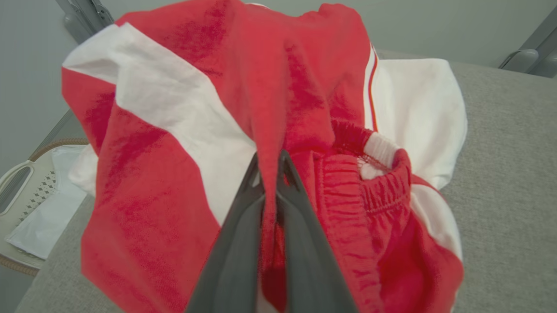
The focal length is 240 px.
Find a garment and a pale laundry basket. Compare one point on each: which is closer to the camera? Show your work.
Garment: pixel (215, 80), depth ~ 11.5 cm
Pale laundry basket: pixel (37, 188), depth ~ 46.9 cm
Compare the depths: 11.5 < 46.9
Closer to the camera: garment
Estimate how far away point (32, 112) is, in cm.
52.6
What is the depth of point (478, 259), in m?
0.126
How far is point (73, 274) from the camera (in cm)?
14.9
